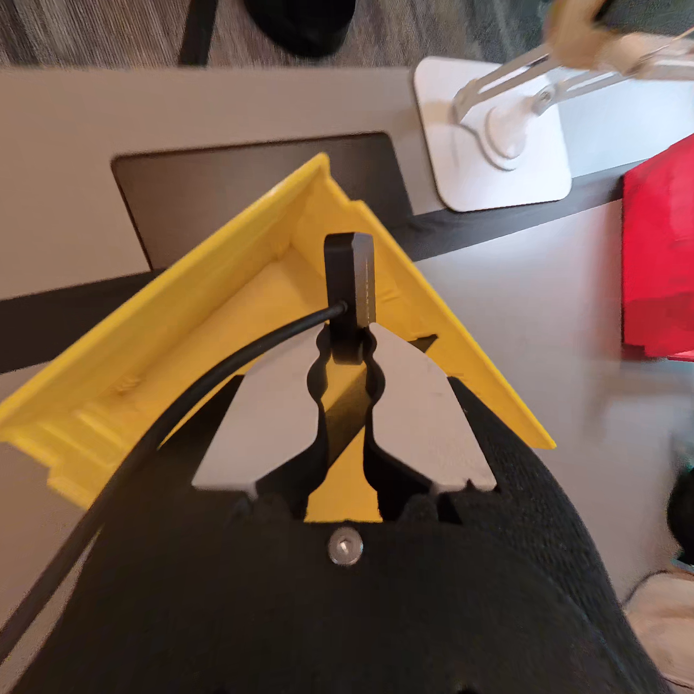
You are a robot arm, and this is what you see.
- camera-to-flat black switch @ x=349, y=285 distance: 122 mm.
- pixel x=286, y=18 distance from viewpoint: 907 mm.
- pixel x=537, y=215 camera depth: 381 mm.
- which nearer pixel x=533, y=13 or pixel x=242, y=461: Pixel x=242, y=461.
- pixel x=443, y=41 range from camera: 1209 mm.
